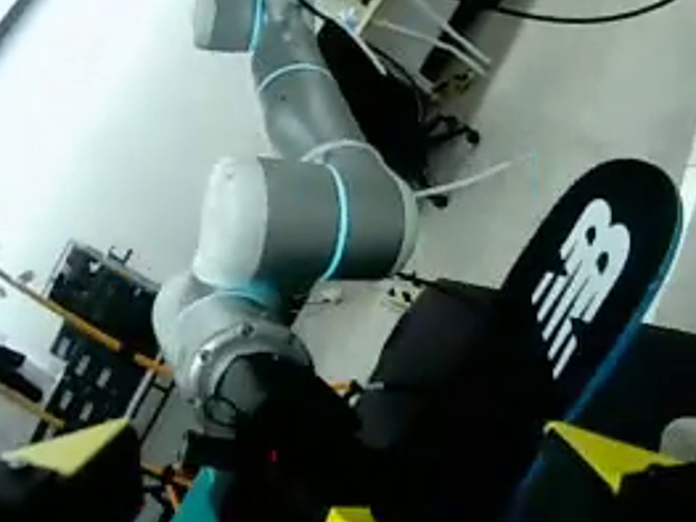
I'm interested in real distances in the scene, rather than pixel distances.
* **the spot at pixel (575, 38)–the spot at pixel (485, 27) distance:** 116 centimetres
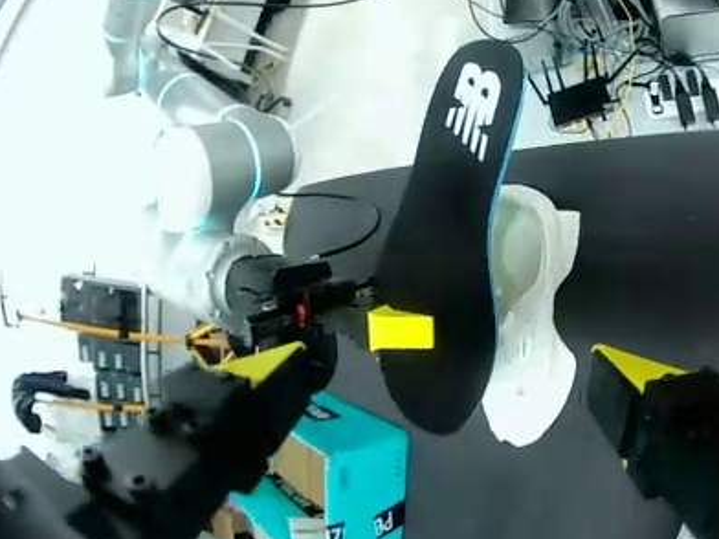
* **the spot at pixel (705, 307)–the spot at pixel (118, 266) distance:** 334 centimetres
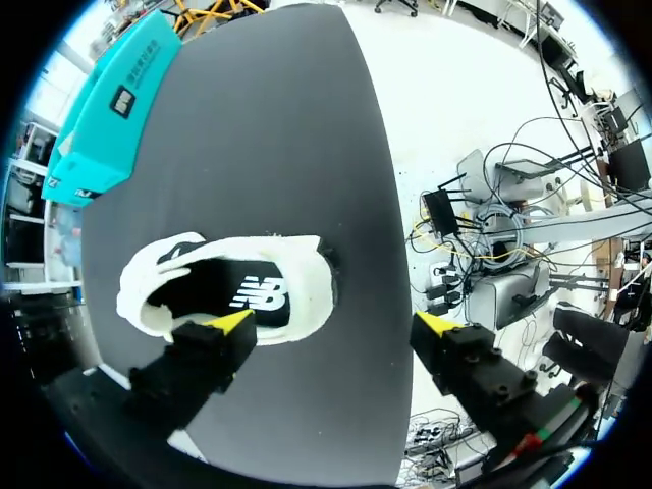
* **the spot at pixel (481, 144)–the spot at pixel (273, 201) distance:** 140 centimetres
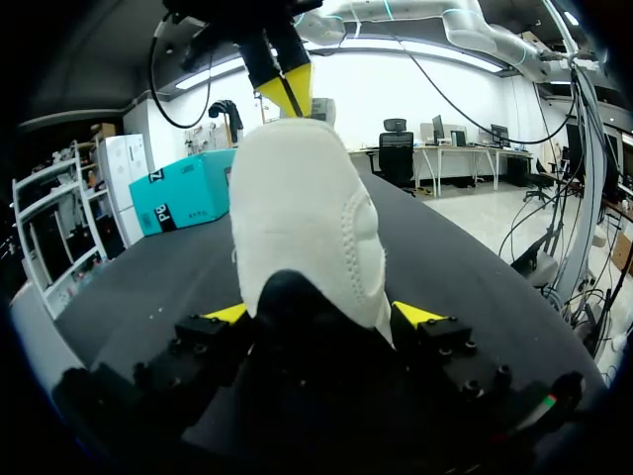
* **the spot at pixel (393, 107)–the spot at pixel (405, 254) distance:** 353 centimetres
